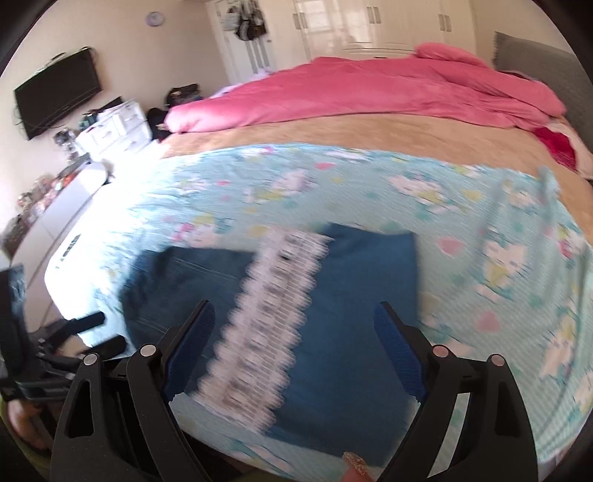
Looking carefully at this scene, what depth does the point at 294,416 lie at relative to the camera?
0.15m

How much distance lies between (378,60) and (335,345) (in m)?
1.19

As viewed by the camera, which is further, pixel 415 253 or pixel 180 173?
pixel 180 173

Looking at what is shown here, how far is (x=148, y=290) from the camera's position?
0.23m

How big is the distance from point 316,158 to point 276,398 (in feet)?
1.34

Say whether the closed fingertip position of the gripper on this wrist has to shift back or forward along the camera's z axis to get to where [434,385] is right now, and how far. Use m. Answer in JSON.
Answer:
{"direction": "back", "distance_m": 0.079}

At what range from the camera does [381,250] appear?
0.23 metres

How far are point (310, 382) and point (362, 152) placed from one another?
16.23 inches

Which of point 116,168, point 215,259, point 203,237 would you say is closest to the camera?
point 215,259

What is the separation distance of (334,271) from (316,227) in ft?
0.29

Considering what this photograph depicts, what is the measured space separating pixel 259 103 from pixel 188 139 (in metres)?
0.34

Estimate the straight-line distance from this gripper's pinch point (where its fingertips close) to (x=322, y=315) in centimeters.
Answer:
8.6

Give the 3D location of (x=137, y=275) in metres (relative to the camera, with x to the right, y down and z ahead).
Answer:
(-0.203, 0.040, 0.243)

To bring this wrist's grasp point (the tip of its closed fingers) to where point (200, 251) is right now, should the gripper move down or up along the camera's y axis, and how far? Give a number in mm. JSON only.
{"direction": "up", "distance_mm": 27}

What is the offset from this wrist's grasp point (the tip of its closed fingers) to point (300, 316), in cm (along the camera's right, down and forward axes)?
(0.4, 3.1, 7.5)

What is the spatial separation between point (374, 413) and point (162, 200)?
552 mm

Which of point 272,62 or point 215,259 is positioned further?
point 272,62

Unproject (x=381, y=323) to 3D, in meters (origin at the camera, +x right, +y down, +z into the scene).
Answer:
(0.041, 0.038, 0.098)

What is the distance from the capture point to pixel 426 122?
20.41 inches

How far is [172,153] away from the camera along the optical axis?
0.71 meters

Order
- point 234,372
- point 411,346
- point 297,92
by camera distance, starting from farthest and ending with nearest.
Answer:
1. point 297,92
2. point 234,372
3. point 411,346

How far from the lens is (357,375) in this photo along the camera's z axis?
0.530 feet

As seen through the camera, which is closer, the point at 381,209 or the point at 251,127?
the point at 381,209

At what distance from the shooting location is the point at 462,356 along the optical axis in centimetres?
14.6

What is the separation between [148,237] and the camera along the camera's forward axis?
383 mm

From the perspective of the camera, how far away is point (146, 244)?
0.37m

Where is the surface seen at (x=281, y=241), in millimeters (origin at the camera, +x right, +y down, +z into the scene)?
(-14, -3, 254)
